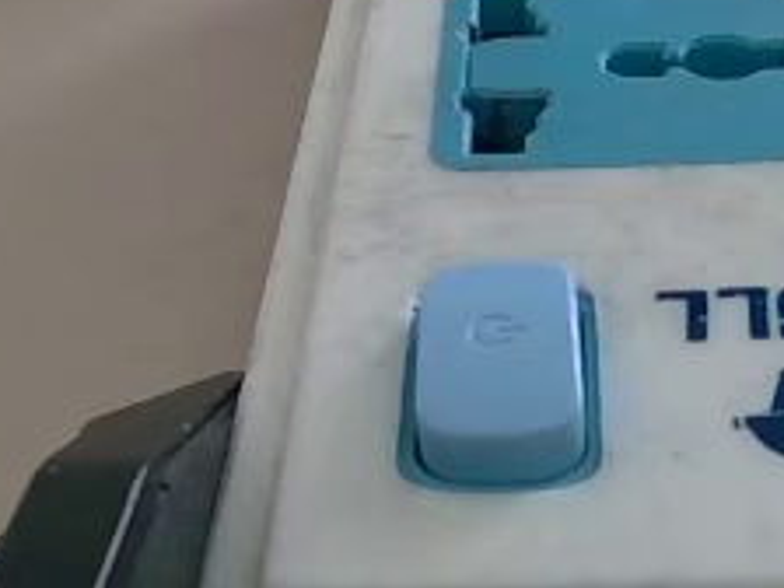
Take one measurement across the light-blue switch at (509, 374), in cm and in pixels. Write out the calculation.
True size ≈ 1.1 cm
Edge pixels: (411, 374), (586, 374)
Apparent size = 586 - 411 = 175 px
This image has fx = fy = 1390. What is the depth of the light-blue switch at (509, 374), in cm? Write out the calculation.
Distance = focal length · true size / apparent size = 1390 · 1.1 / 175 = 8.7 cm
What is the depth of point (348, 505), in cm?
8.3
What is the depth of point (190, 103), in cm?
18.4
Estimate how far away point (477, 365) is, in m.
0.087
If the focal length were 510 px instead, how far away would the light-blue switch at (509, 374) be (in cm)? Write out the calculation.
Distance = focal length · true size / apparent size = 510 · 1.1 / 175 = 3.2 cm
